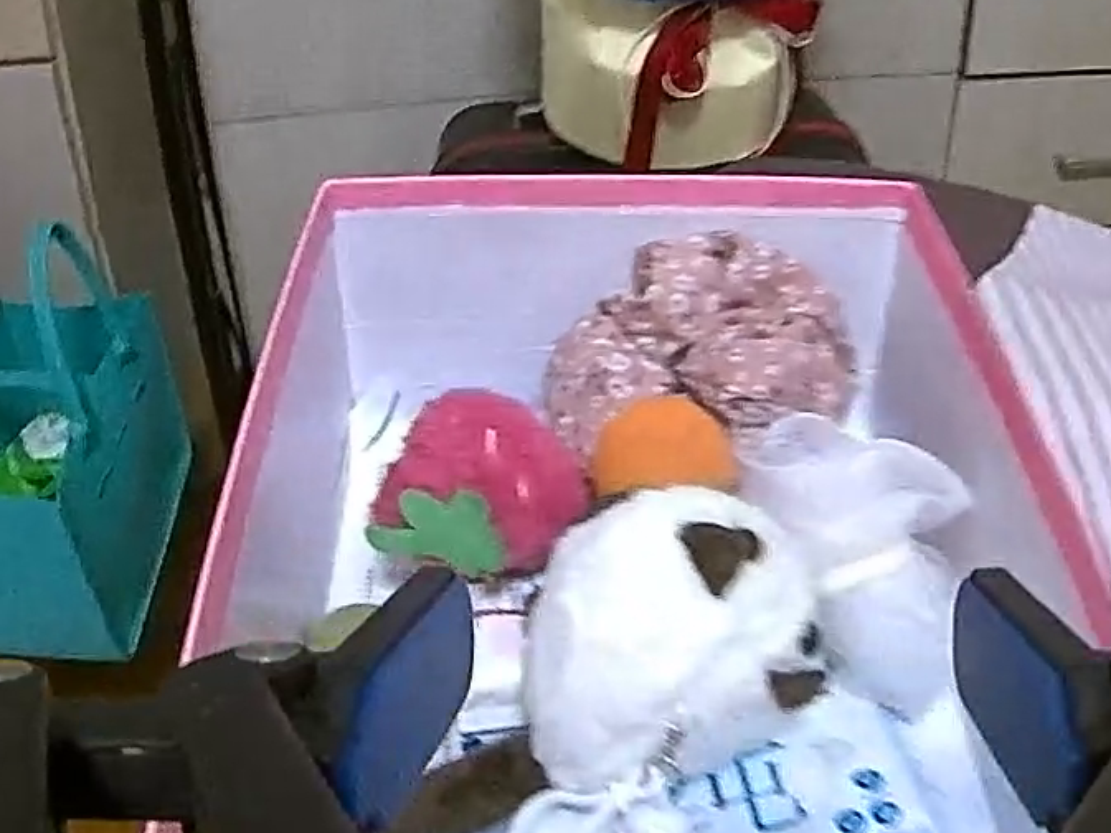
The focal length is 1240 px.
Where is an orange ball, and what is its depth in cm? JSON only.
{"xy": [661, 447], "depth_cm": 34.6}
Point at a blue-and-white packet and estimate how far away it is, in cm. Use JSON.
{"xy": [786, 815], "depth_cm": 30.5}
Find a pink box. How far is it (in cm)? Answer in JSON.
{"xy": [284, 342], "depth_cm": 34.1}
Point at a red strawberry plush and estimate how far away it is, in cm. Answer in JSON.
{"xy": [481, 479], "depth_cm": 35.5}
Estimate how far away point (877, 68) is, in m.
1.149
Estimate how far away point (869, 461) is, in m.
0.351
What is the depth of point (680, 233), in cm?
42.3
